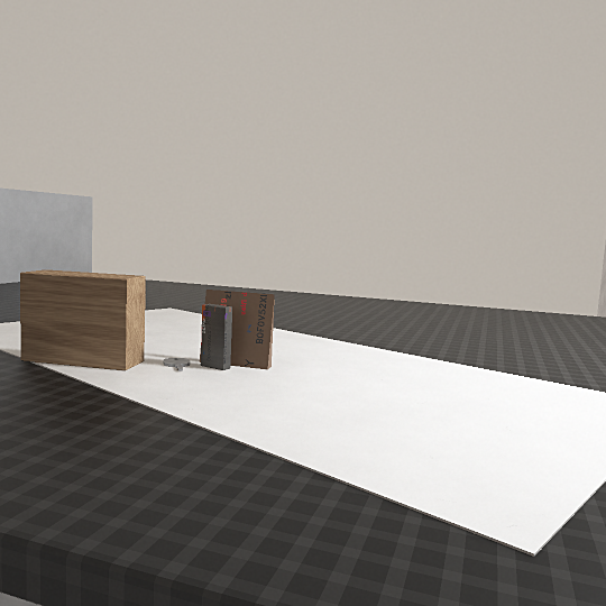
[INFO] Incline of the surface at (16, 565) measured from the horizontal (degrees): 90
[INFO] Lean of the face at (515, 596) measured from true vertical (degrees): 90
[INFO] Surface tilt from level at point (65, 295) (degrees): 90
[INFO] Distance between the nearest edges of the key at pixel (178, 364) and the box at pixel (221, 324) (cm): 1.0
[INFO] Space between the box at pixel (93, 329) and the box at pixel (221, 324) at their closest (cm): 5.7
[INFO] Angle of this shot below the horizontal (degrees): 7
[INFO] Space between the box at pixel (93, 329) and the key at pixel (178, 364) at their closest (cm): 1.9
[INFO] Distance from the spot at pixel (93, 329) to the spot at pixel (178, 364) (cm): 8.6
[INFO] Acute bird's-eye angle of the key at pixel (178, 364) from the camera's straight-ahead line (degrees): 17
